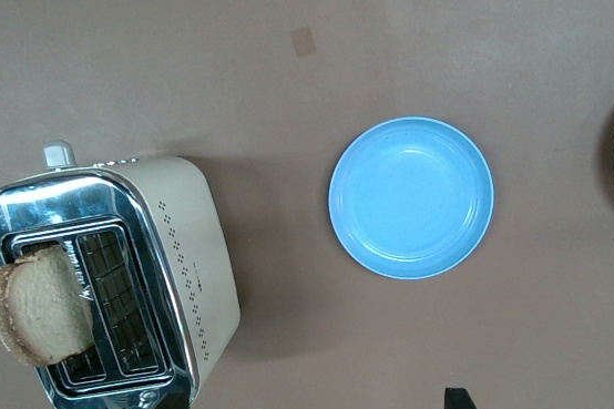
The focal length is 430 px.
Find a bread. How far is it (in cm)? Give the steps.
Pixel: (41, 316)
Opposite edges: (18, 260), (59, 360)
Apparent size = √((59 - 18)² + (360 - 260)²) = 108 px
True size ≈ 9.5 cm
Depth = focal length × true size / apparent size = 430 × 9.5 / 108 = 37.8 cm
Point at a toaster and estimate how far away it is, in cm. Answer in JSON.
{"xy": [135, 222], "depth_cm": 36.9}
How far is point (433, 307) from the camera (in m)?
0.579
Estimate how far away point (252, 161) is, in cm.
53.5
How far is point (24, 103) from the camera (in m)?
0.523
